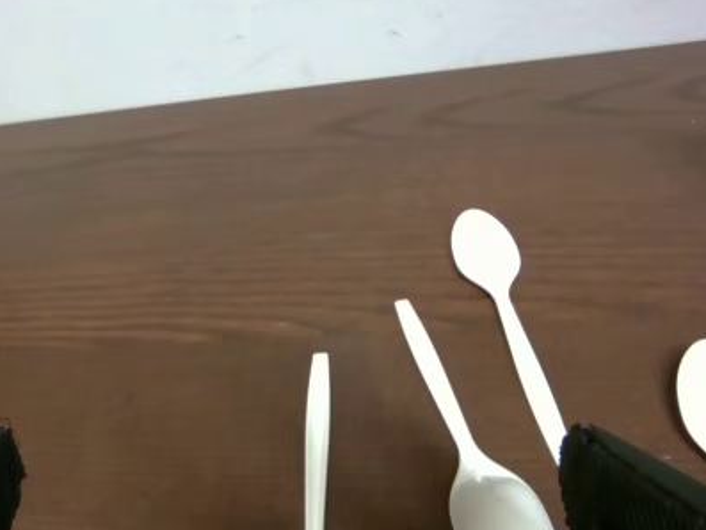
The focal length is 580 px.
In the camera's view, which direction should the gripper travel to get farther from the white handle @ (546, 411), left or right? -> Left.
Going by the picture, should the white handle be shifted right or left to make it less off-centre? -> Left.
